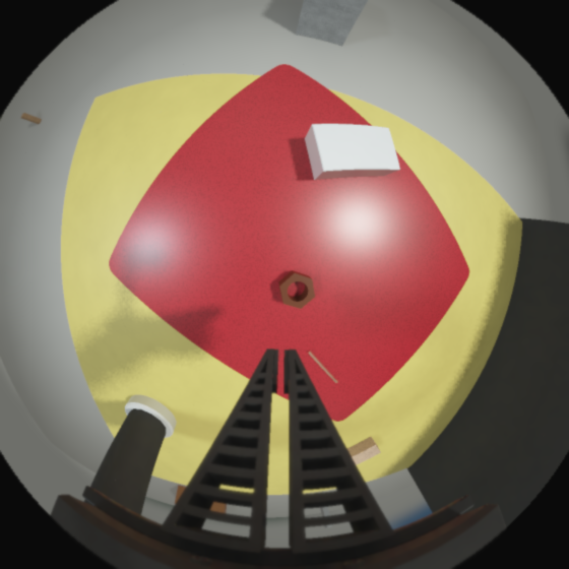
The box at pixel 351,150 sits 6 in from the camera.
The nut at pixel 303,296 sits 8 in from the camera.
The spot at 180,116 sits 6 in from the camera.
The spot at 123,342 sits 8 in from the camera.
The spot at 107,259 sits 7 in from the camera.
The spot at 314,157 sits 7 in from the camera.
